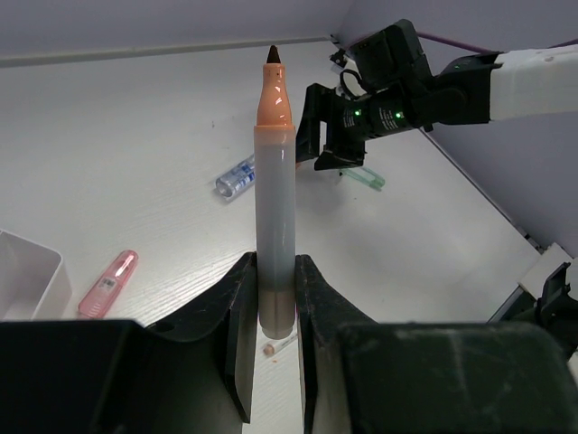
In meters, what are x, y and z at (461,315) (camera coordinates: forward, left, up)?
(0.539, -0.260, -0.142)

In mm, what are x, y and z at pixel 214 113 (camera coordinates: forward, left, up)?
(600, 131, 185)

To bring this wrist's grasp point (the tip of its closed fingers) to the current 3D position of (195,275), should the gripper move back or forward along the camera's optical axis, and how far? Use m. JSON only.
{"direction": "forward", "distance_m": 0.282}

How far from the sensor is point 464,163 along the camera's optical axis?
80.7 centimetres

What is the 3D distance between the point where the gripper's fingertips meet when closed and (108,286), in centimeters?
30.1

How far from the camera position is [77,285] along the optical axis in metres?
0.381

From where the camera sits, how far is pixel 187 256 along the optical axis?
1.449 ft

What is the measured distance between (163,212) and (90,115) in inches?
7.69

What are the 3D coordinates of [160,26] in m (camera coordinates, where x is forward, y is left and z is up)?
(0.645, 0.242, 0.360)

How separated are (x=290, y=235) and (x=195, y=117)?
514 millimetres

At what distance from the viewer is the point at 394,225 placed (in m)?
0.596

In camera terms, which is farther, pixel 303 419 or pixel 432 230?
pixel 432 230

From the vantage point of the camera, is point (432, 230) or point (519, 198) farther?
point (519, 198)

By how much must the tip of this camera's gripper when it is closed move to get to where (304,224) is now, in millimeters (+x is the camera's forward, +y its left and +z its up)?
(383, -26, 13)

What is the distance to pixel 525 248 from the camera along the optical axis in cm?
69.0

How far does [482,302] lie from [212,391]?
2.008ft

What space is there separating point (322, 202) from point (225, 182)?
16.2 centimetres

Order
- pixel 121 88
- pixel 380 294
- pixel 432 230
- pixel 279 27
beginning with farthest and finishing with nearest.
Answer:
1. pixel 279 27
2. pixel 432 230
3. pixel 121 88
4. pixel 380 294

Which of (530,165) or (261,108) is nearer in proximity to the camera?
(261,108)

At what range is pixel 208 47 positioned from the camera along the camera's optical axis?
71.0cm

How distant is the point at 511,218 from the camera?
30.05 inches

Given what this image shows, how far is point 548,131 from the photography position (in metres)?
0.662

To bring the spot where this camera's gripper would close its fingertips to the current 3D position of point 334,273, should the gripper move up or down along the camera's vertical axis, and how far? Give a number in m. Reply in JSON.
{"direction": "down", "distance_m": 0.056}

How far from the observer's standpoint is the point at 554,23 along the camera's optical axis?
0.606 meters

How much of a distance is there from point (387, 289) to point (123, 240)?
0.365m

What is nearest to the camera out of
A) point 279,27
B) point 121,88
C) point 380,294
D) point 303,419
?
point 303,419

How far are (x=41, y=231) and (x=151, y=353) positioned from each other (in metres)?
0.452
